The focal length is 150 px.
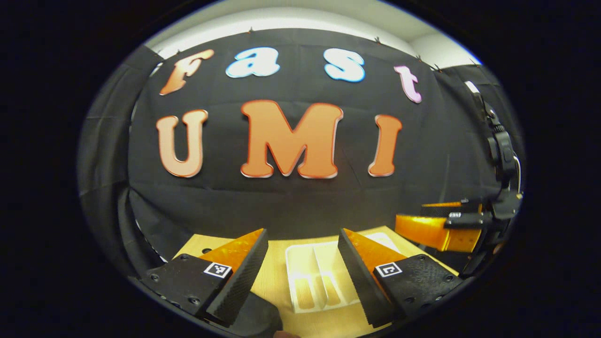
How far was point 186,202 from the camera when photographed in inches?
21.18

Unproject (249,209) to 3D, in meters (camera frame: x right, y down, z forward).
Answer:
(-0.214, 0.177, 0.582)

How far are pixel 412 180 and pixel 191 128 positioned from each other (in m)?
1.016

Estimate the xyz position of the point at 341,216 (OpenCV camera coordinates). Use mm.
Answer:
(194, 238, 661)

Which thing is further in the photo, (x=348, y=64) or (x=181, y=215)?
(x=181, y=215)

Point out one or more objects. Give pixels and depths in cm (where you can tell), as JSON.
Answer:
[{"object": "schoolbag", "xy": [256, 315]}, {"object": "white bookshelf", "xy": [313, 278]}, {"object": "wooden table", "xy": [275, 279], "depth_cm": 38.9}]

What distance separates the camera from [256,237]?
0.117 m

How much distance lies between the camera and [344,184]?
23.75 inches

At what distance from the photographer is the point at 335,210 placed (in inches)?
25.19

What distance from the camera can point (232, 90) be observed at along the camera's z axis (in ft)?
1.407

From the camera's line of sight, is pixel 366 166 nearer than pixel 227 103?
No

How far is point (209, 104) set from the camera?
432 mm

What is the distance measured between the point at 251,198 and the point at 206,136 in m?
0.325

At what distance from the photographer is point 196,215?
0.564 meters

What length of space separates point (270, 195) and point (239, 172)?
0.523 feet

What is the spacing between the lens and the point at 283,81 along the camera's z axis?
0.442 metres

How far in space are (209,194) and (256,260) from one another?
568mm
